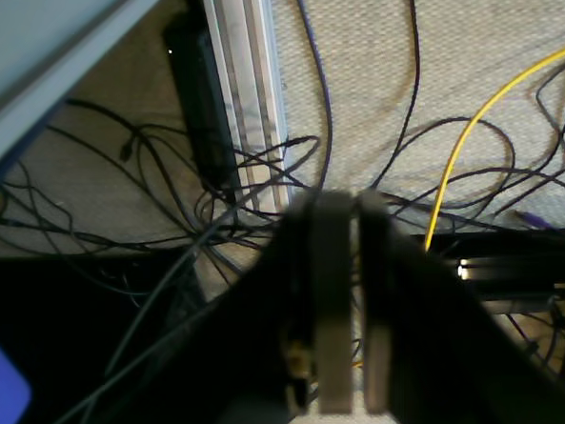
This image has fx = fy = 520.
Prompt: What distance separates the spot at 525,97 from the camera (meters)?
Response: 0.64 m

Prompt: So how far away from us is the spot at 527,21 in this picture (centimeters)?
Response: 59 cm

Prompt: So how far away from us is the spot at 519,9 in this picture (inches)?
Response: 23 in

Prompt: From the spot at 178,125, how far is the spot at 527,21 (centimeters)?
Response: 45 cm

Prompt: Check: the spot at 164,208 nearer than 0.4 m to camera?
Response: no

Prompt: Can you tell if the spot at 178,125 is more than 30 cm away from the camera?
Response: yes

